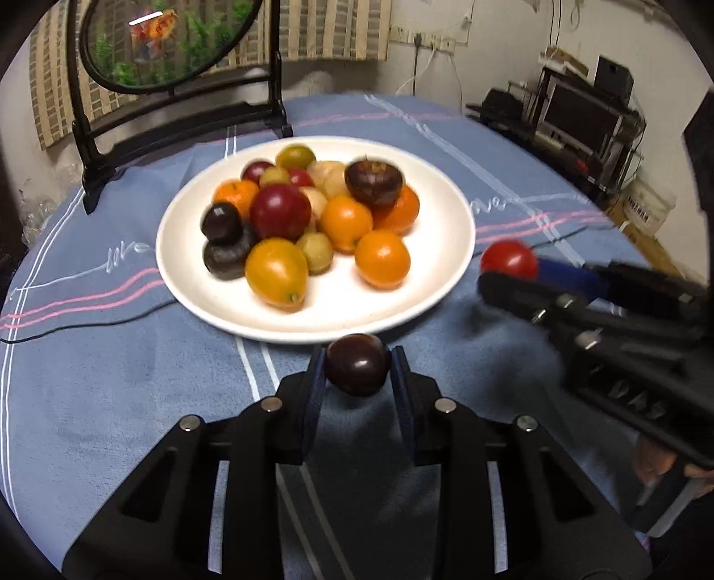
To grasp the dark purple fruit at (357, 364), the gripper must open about 26 millimetres.
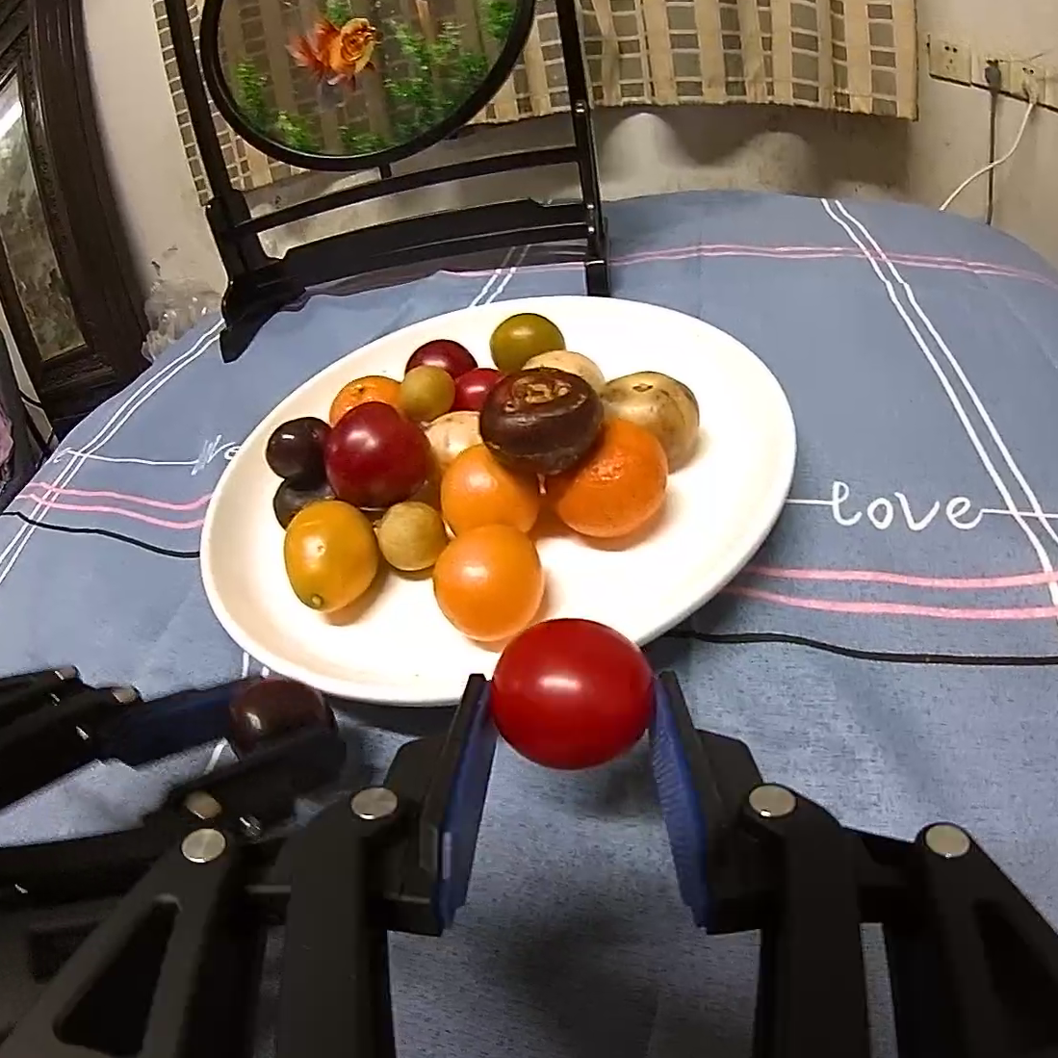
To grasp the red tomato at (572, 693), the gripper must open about 32 millimetres.
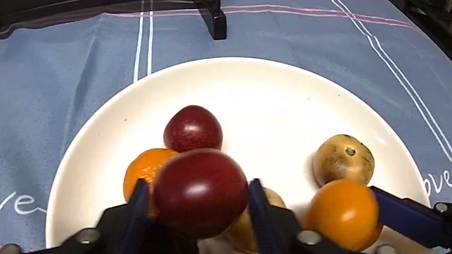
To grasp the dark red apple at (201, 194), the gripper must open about 37 millimetres.
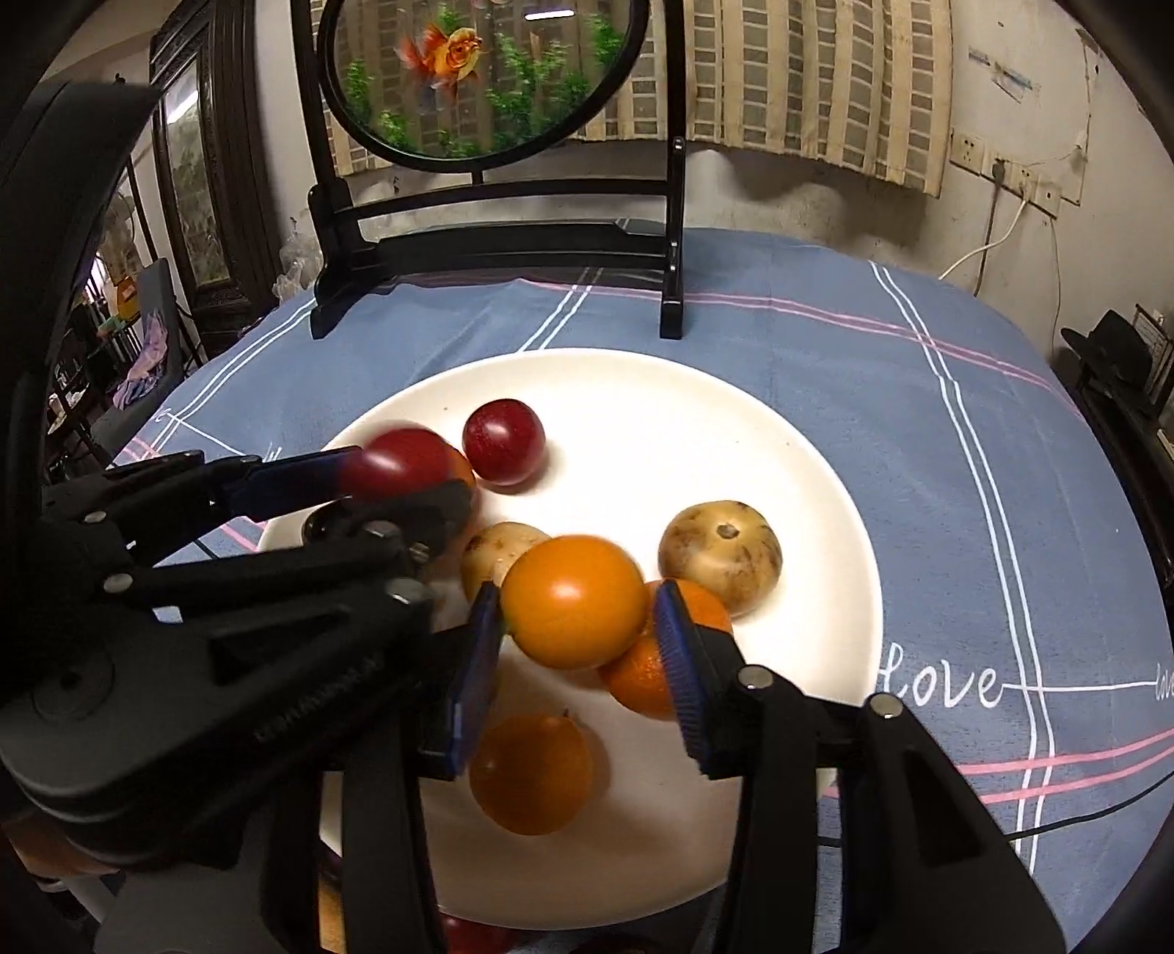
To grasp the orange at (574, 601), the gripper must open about 34 millimetres.
